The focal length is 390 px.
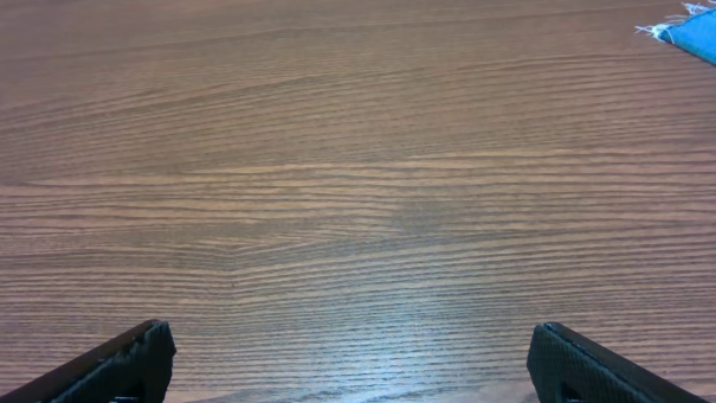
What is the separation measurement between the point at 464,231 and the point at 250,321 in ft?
0.473

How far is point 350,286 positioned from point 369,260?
0.021m

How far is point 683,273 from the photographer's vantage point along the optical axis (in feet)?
0.724

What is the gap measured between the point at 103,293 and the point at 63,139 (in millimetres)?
193

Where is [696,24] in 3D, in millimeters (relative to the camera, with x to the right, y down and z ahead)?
(321, -168, 368)

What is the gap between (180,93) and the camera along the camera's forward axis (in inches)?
14.91

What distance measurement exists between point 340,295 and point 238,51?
0.317m

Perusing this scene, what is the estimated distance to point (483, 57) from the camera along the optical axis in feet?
1.226

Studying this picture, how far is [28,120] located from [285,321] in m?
0.357

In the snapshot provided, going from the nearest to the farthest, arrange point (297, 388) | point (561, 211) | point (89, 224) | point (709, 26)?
1. point (297, 388)
2. point (561, 211)
3. point (89, 224)
4. point (709, 26)

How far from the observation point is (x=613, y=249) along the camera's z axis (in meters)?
0.234

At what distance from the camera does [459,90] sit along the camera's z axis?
1.130 ft

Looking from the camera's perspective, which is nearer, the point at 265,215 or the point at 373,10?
the point at 265,215

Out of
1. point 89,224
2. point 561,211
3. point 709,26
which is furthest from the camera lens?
point 709,26

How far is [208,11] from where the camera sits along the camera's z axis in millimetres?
492

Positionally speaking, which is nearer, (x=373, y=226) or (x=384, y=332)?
(x=384, y=332)

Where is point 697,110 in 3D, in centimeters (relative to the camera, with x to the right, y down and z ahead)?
(26.6, -7.1, 30.3)

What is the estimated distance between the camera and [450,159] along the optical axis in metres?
0.292

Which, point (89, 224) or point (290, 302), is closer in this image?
point (290, 302)

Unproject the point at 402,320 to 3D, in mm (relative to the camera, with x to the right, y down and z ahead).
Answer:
(25, 67, 217)

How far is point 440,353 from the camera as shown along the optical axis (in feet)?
0.669

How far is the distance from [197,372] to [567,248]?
8.98 inches

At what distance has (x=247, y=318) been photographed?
0.737ft
